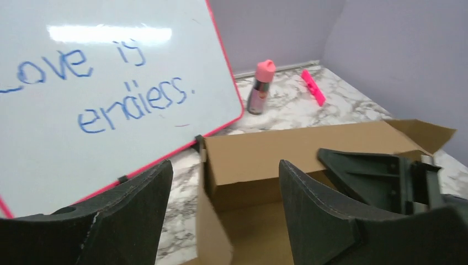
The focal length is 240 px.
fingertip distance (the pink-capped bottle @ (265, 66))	0.40 m
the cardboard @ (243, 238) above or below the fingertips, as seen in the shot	below
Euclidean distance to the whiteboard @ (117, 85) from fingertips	0.30 m
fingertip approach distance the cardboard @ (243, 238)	0.03 m
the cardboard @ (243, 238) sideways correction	right 0.02 m
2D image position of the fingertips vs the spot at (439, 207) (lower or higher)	higher
